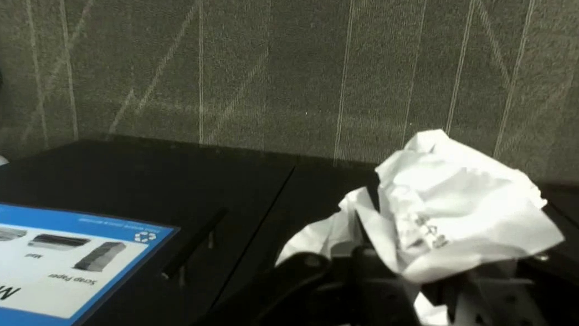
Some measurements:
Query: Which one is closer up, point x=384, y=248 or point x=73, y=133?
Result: Point x=384, y=248.
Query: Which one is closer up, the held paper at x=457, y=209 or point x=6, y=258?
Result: The held paper at x=457, y=209.
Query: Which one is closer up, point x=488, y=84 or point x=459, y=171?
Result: Point x=459, y=171.
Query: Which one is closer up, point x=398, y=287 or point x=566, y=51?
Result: Point x=398, y=287.
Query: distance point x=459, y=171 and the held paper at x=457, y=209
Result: About 0.5 inches.
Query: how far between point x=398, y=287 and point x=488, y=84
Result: About 32.8 inches.
